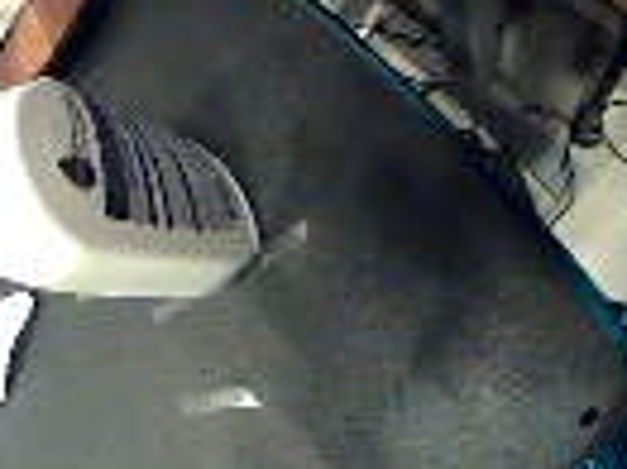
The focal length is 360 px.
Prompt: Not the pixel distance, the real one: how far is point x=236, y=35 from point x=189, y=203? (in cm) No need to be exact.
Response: I'd say 15 centimetres.

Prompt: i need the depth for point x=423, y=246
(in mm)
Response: It's 186 millimetres away.

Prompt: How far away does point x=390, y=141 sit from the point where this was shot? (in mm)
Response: Depth: 195 millimetres.

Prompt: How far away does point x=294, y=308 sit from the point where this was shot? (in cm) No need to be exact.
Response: Looks like 21 centimetres.

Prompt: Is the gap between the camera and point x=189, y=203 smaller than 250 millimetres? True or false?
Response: true

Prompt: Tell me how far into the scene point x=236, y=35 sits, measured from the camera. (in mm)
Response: Depth: 238 millimetres.

